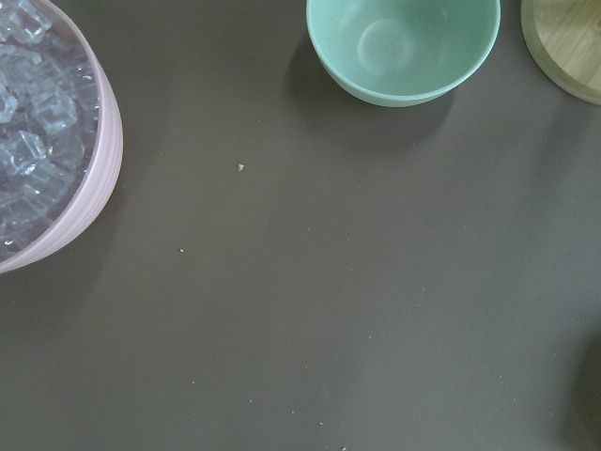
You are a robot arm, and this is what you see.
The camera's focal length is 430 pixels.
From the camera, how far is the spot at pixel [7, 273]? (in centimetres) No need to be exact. Looks like 35 centimetres.
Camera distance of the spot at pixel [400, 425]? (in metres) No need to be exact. 0.32 metres from the camera.
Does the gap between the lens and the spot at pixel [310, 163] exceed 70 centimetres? No
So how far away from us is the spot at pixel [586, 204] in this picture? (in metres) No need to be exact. Approximately 0.33 metres.
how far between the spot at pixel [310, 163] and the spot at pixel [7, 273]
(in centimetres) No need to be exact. roughly 26 centimetres
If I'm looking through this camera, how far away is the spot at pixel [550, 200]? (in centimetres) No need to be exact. The depth is 34 centimetres.
